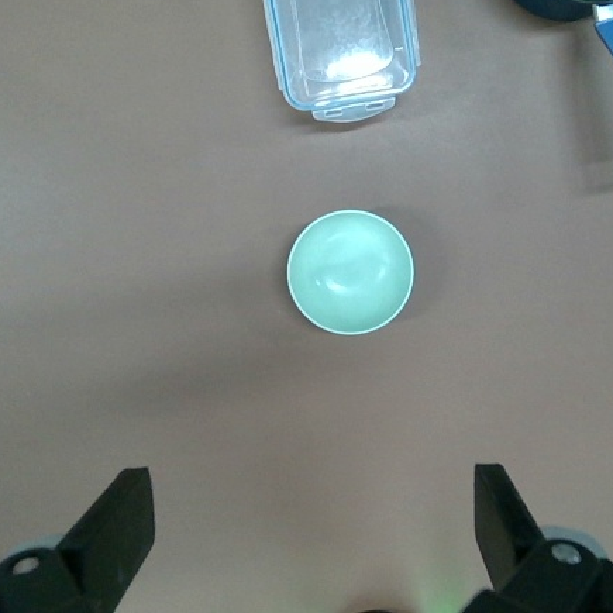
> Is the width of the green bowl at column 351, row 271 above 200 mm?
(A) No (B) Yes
A
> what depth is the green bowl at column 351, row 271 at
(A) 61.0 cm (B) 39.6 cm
A
